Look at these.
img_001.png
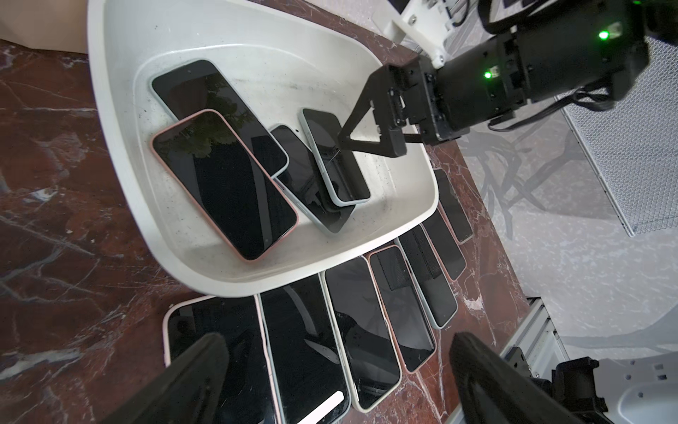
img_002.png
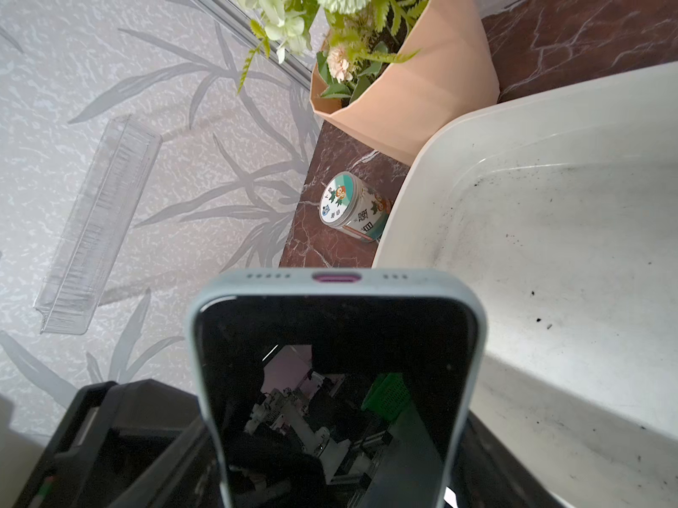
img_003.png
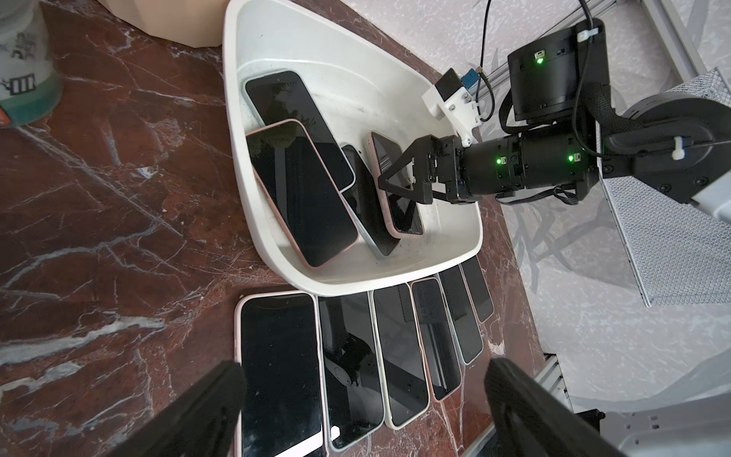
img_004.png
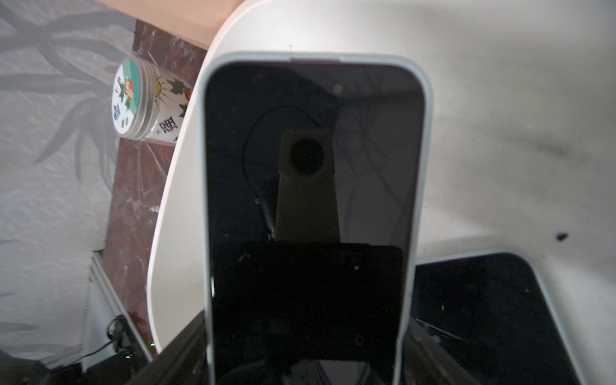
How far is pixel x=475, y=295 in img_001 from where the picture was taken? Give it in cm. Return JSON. {"estimate_cm": 45.3}
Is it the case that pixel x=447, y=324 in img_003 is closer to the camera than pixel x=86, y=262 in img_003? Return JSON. {"estimate": false}
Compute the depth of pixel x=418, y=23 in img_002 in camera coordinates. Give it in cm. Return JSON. {"estimate_cm": 24.9}
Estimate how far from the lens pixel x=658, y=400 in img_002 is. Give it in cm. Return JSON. {"estimate_cm": 20.7}
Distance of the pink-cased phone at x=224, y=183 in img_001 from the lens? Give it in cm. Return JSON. {"estimate_cm": 23.9}
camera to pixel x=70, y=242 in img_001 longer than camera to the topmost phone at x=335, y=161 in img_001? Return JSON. {"estimate": false}
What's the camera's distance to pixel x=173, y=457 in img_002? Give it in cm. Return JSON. {"estimate_cm": 6.9}
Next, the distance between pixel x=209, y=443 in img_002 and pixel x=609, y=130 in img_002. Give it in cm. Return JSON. {"estimate_cm": 35.7}
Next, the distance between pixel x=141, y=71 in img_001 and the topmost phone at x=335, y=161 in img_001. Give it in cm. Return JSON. {"estimate_cm": 22.8}
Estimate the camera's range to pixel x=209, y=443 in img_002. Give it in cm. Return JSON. {"estimate_cm": 8.0}
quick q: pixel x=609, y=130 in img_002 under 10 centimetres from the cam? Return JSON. {"estimate": false}
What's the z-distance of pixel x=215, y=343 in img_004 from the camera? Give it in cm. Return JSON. {"estimate_cm": 7.2}
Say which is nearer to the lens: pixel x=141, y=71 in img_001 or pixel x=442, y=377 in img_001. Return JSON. {"estimate": "pixel x=141, y=71 in img_001"}
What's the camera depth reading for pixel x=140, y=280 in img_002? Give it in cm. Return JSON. {"estimate_cm": 60.0}
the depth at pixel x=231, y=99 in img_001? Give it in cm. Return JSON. {"estimate_cm": 27.2}
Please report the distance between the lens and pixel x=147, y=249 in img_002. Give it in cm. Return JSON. {"estimate_cm": 60.0}
